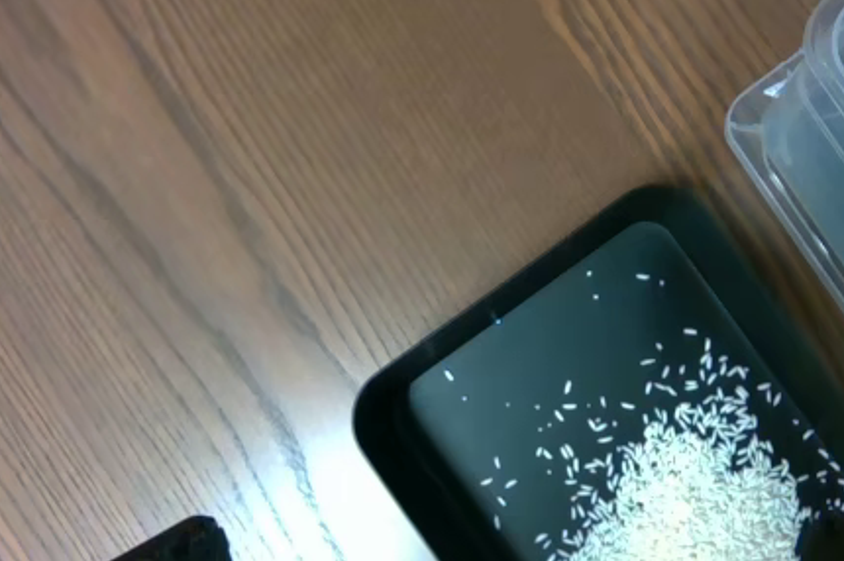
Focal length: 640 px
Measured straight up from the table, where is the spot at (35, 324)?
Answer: 0.000m
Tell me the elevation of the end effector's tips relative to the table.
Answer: 0.230m
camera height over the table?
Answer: 0.325m
